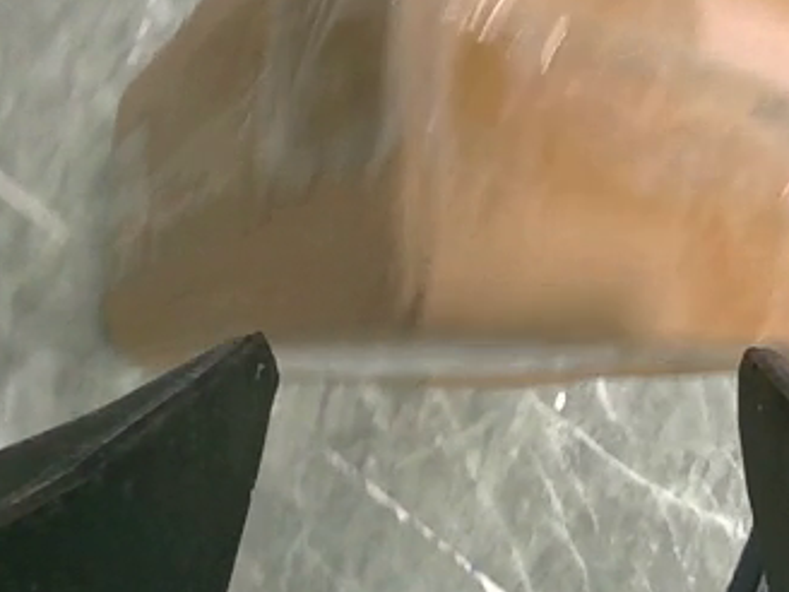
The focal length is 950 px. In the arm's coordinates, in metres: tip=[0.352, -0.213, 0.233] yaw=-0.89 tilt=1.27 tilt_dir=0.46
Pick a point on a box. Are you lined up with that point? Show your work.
Box: pixel (544, 104)
Spot straight below the gripper: (497, 366)
Error right in the picture ≈ 0.003 m
Error up in the picture ≈ 0.044 m
Picture right, in the arm's axes = (cos(yaw), sin(yaw)) = (cos(-0.89), sin(-0.89)) = (0.629, -0.777)
Picture up, in the arm's axes = (-sin(yaw), cos(yaw)) = (0.777, 0.629)
Move = error right · picture right + error up · picture up = 0.003 · (0.629, -0.777) + 0.044 · (0.777, 0.629) = (0.036, 0.025) m
Goal = tip + move = (0.352, -0.213) + (0.036, 0.025) = (0.388, -0.188) m
Length of the move = √(0.036² + 0.025²) = 0.044 m
Lined up (within 0.02 m)? 0.044 ≥ 0.02, so no
